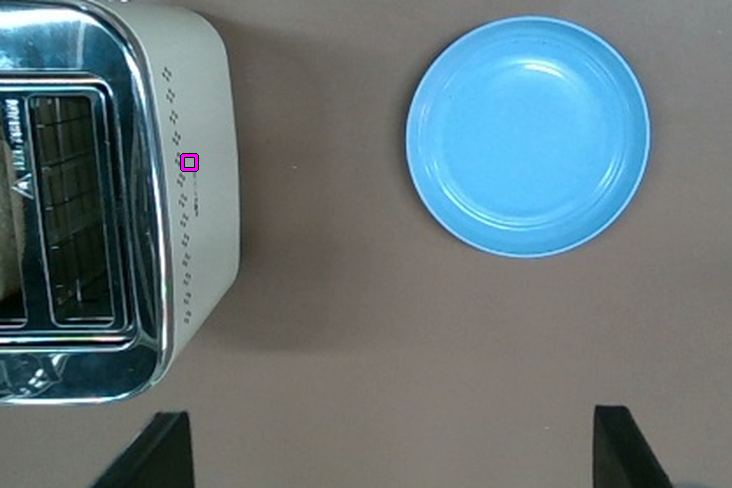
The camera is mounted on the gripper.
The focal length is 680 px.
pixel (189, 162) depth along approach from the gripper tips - 278 millimetres
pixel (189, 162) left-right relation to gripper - left
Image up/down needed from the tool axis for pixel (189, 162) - up
